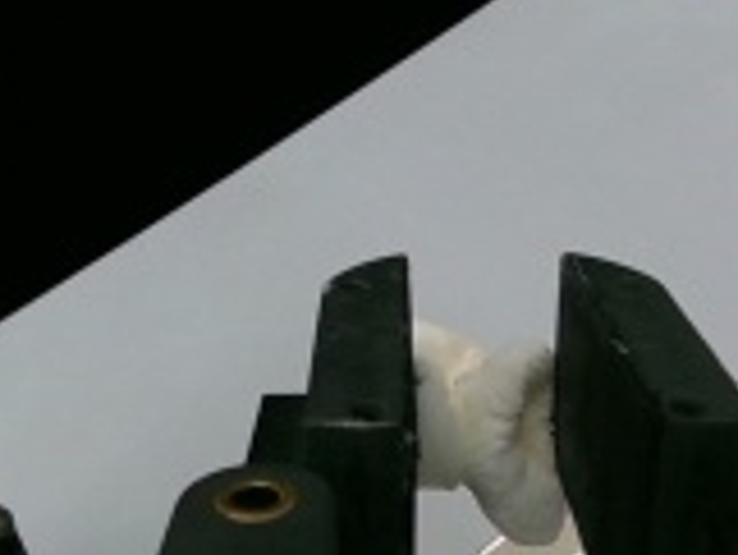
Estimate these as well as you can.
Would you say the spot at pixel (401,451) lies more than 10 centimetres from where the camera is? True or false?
false

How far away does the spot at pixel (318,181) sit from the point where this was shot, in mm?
Roughly 509 millimetres.

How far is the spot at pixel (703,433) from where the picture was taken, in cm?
Maybe 7.1 centimetres.

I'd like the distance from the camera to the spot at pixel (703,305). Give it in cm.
The camera is 32.8 centimetres from the spot at pixel (703,305).

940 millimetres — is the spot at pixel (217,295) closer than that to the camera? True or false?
true

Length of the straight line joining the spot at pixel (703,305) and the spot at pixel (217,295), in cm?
Just about 22.5 centimetres.

